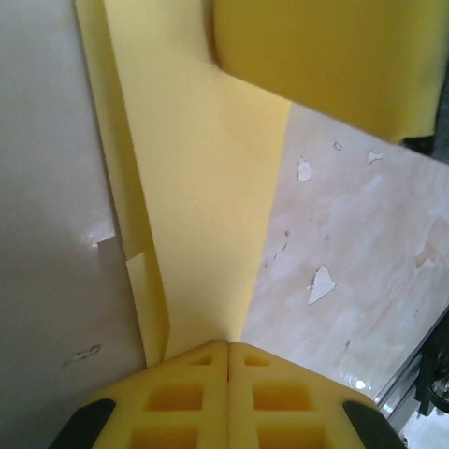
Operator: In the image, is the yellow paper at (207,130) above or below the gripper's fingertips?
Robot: above
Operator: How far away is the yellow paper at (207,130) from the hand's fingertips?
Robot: about 2.3 in
